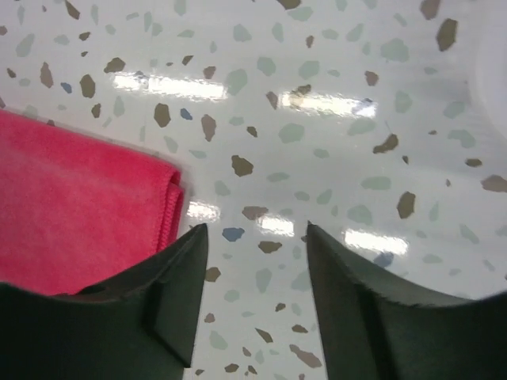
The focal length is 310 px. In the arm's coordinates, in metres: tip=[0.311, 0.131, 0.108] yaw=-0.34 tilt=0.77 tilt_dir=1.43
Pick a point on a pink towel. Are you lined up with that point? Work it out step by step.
Pink towel: pixel (90, 206)
Going straight down, the gripper lands at: (282, 202)
Error right in the image: about -0.165 m
Error up in the image: about -0.007 m
Image right, in the arm's axes = (cos(yaw), sin(yaw)) = (cos(-0.34), sin(-0.34)) = (0.943, -0.333)
Image up, in the arm's axes = (-sin(yaw), cos(yaw)) = (0.333, 0.943)
Move = error right * image right + error up * image up = -0.165 * (0.943, -0.333) + (-0.007) * (0.333, 0.943) = (-0.158, 0.048) m
Target = tip + move = (0.311, 0.131) + (-0.158, 0.048) = (0.153, 0.179) m
Distance to move = sqrt((-0.158)^2 + 0.048^2) = 0.165 m
Lined up (within 0.02 m)? 0.165 >= 0.02, so no
